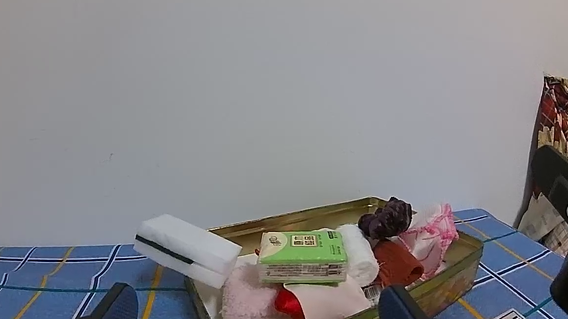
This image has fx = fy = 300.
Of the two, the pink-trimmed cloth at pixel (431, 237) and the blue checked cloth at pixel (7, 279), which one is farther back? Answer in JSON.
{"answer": "blue checked cloth"}
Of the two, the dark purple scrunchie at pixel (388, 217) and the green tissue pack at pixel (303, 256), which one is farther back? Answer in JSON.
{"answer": "dark purple scrunchie"}
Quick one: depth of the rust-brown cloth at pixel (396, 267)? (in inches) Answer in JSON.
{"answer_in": 10.0}
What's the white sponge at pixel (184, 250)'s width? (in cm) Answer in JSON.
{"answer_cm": 4.9}
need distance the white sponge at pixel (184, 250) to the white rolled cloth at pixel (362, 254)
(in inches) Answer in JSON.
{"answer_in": 6.6}
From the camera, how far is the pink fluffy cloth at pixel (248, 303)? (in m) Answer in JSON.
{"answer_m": 0.239}
